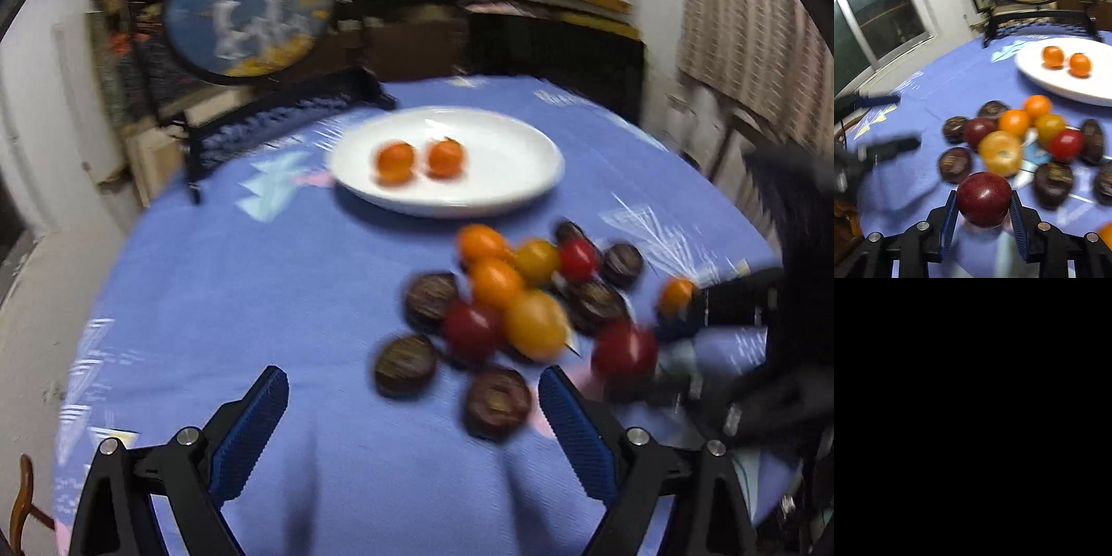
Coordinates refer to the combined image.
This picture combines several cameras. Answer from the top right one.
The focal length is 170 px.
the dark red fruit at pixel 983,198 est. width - 36 mm
